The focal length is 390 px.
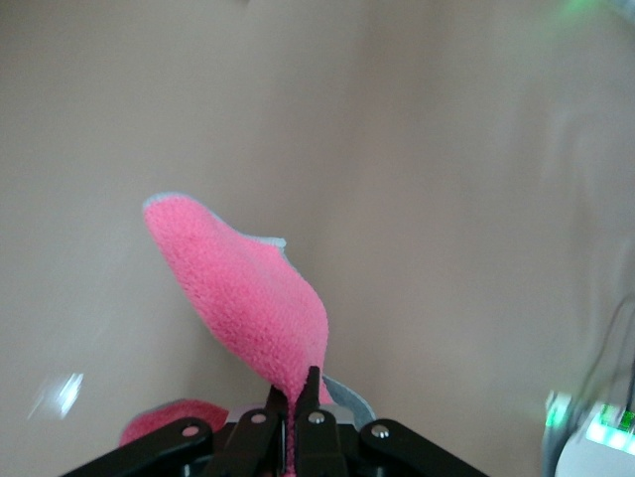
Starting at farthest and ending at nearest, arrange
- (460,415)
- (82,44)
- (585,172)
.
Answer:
(585,172) > (460,415) > (82,44)

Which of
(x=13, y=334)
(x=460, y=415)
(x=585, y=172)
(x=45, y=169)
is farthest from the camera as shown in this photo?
(x=585, y=172)

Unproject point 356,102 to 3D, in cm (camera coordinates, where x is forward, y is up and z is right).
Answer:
(54.1, 19.7, 5.1)

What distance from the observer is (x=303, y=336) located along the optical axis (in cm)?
15.6

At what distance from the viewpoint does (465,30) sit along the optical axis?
643mm

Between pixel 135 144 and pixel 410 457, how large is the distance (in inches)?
17.00

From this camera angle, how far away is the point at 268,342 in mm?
151

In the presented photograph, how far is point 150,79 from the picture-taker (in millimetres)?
441

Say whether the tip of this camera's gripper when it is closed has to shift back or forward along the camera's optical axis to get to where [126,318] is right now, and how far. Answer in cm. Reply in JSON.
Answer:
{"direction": "forward", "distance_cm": 23.3}

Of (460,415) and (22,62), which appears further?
(460,415)

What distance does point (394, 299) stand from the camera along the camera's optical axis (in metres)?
0.517

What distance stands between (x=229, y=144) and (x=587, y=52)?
755 mm

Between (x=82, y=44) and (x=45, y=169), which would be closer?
(x=45, y=169)

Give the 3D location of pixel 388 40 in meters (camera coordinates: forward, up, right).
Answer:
(0.578, 0.306, 0.103)

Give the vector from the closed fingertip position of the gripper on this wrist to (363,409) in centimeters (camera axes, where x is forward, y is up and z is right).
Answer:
(29.1, -13.6, 6.2)

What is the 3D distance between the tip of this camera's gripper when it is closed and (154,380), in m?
0.296

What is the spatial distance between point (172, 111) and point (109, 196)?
0.121 metres

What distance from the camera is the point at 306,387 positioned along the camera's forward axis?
0.142 m

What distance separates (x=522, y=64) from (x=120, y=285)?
0.735 metres

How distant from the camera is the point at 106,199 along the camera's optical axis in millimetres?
406

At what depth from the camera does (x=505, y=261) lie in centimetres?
60.0

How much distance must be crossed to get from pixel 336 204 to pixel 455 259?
0.202 metres

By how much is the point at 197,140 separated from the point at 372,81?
26.8 cm

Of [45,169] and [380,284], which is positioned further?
[380,284]

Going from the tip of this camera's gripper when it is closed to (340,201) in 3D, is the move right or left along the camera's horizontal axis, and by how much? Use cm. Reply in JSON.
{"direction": "right", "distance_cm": 3.7}

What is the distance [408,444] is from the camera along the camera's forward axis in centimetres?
10.3

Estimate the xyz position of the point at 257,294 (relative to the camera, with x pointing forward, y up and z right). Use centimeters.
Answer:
(16.2, -2.2, -2.6)
